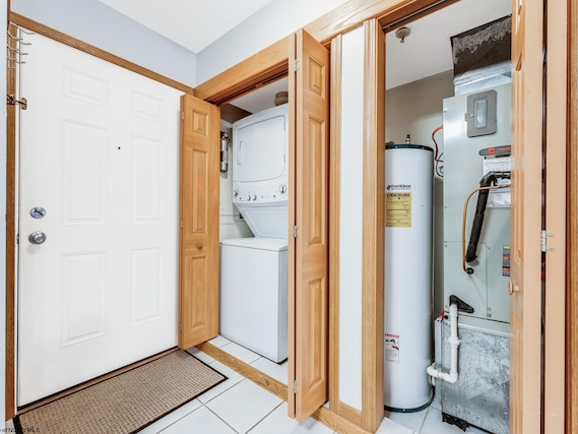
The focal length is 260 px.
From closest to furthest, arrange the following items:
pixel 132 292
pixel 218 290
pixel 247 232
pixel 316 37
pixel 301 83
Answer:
pixel 301 83, pixel 316 37, pixel 132 292, pixel 218 290, pixel 247 232

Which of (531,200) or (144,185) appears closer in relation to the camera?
(531,200)

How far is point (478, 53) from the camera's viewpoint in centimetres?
150

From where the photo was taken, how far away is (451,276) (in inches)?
56.8

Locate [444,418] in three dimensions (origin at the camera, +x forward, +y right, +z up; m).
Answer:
(1.40, 0.85, -1.10)

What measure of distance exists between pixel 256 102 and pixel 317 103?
1471mm

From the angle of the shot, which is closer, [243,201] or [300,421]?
[300,421]

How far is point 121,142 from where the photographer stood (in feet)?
6.19

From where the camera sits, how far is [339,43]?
136 centimetres

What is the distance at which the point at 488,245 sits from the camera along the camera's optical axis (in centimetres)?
134

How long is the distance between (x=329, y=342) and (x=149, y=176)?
5.65 feet

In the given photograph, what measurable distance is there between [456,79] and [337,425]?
6.79 ft

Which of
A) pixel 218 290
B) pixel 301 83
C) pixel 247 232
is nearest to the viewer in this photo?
pixel 301 83

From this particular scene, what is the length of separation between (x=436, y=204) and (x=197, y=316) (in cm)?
215

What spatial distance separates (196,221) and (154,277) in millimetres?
530

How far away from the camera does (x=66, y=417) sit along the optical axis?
1.43 metres

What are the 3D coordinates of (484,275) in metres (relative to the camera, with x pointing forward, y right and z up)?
(1.35, 1.04, -0.31)

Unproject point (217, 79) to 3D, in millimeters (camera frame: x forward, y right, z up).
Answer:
(2083, -555, 1080)

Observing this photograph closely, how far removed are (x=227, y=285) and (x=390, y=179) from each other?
5.23 feet

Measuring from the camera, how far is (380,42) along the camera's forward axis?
1.29 metres

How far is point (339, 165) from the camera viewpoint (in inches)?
53.9

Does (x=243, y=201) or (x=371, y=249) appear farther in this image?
(x=243, y=201)

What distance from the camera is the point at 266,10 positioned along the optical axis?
177 cm
